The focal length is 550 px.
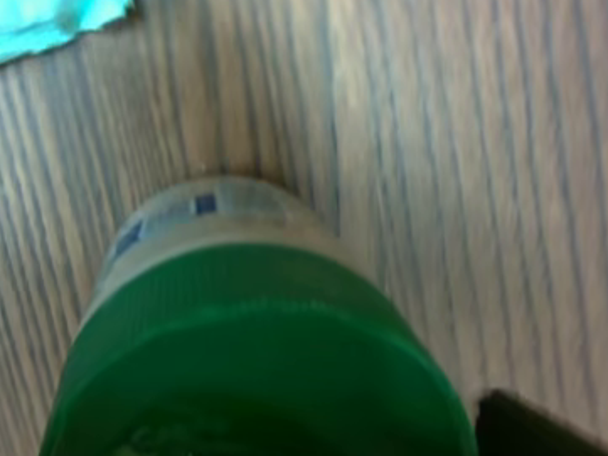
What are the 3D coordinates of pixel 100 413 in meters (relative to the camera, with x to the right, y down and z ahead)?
(-0.027, 0.025, 0.071)

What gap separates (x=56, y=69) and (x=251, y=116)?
5.2 centimetres

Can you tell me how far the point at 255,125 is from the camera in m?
0.147

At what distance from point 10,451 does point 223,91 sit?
12.8 centimetres

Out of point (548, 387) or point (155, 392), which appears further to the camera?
point (548, 387)

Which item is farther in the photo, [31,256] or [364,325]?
[31,256]

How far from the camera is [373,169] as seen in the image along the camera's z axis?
158mm

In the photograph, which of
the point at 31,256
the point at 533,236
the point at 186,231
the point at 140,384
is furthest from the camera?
the point at 533,236

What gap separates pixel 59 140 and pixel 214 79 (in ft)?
0.145

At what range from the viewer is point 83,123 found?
0.450 feet

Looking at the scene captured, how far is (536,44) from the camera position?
157 mm

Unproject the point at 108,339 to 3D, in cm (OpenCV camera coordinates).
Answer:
(-2.7, 1.5, 7.3)

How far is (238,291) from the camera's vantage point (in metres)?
0.073

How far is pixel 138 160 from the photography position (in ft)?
0.470

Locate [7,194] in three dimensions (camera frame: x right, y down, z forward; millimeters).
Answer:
(-80, -9, 138)

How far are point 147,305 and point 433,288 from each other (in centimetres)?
11.5

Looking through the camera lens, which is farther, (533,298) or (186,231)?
(533,298)

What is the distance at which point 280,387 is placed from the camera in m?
0.074

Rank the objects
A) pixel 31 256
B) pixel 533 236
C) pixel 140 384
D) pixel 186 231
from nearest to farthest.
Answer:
pixel 140 384 → pixel 186 231 → pixel 31 256 → pixel 533 236

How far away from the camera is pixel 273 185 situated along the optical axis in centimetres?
14.9

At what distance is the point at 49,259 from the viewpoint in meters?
0.145

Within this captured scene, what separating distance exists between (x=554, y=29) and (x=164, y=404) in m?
0.144

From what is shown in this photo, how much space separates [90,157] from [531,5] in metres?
0.125
